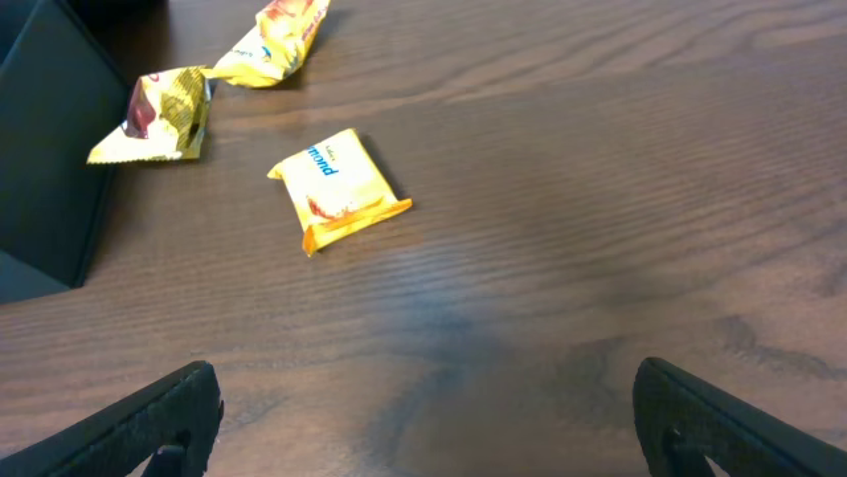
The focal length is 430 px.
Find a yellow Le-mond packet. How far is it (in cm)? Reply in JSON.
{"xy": [339, 190], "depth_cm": 23.0}
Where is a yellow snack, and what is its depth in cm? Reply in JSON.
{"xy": [160, 133], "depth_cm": 26.0}
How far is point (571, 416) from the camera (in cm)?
18.0
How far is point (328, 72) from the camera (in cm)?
32.9
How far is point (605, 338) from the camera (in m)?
0.197
